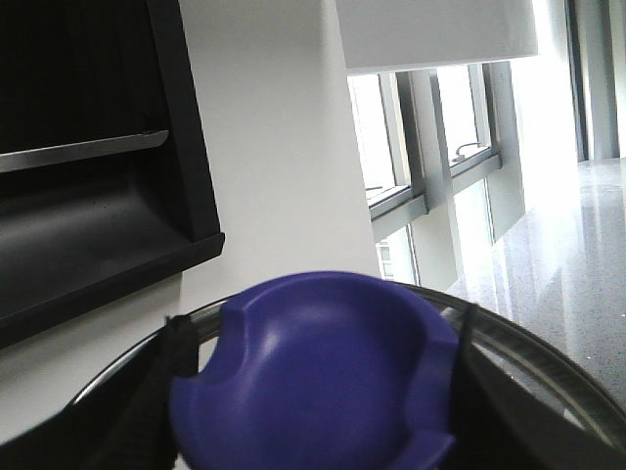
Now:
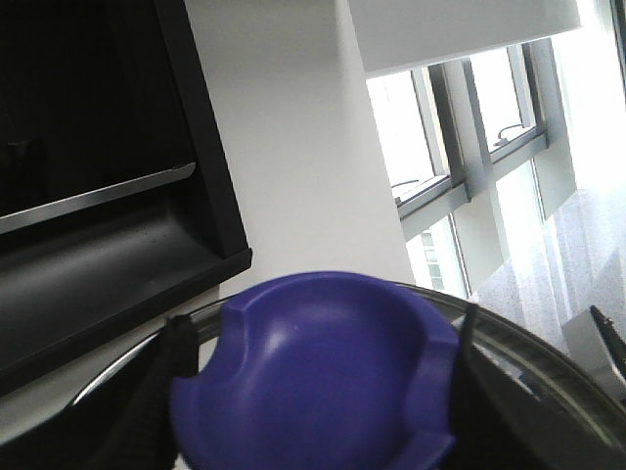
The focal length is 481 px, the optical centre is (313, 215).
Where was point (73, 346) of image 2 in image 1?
[10, 329]
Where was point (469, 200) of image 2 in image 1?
[427, 212]
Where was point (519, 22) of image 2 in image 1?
[486, 41]
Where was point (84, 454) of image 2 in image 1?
on the gripper
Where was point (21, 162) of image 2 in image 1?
out of view
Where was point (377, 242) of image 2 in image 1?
[347, 242]
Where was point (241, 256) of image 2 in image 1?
[211, 240]
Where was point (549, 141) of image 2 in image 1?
[502, 162]
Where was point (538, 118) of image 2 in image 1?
[493, 139]
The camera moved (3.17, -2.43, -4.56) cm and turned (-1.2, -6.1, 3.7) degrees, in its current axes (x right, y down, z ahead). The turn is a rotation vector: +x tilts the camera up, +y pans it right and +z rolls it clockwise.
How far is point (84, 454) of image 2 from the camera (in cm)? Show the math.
Match in image 1: it moves with the camera, so can't triangulate
Depth by eye: about 6.1 cm
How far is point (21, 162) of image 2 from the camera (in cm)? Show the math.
Match in image 1: out of view, so can't triangulate
Depth by eye: about 42.6 cm
